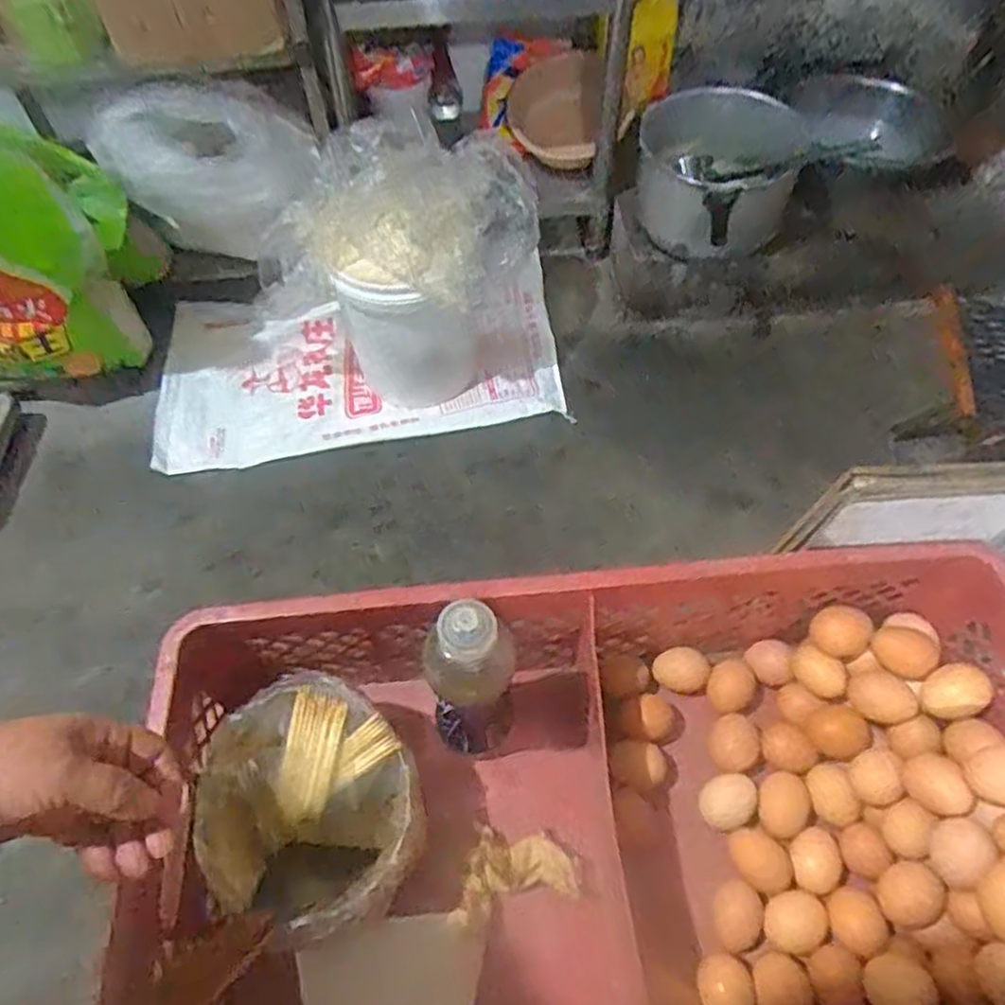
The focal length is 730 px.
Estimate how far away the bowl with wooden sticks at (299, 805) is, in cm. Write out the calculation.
Endpoints: (301, 671), (301, 949)
Physical span ~ 21.7 cm
Span in pixels = 949 - 671 = 278 px
Depth = focal length * physical span / span in pixels = 730 * 21.7 / 278 = 57.0 cm
